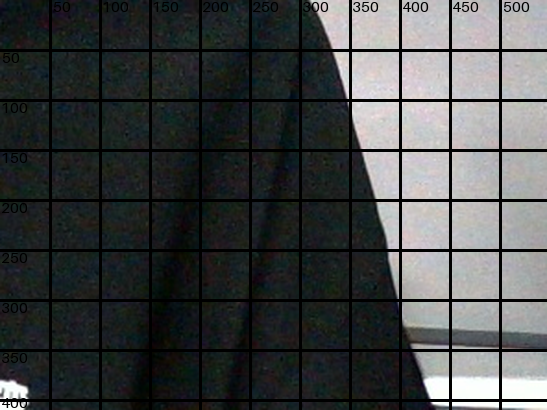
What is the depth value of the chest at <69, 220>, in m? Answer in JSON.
{"estimate_m": 0.250}
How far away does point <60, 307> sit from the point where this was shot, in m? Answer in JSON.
{"estimate_m": 0.259}
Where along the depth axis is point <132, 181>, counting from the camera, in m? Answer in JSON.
{"estimate_m": 0.249}
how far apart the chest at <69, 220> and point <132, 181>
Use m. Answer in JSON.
{"estimate_m": 0.026}
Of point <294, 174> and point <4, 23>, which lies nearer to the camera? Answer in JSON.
{"estimate": "point <4, 23>"}
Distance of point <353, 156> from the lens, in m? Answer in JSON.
{"estimate_m": 0.276}
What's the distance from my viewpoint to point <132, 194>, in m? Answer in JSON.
{"estimate_m": 0.250}
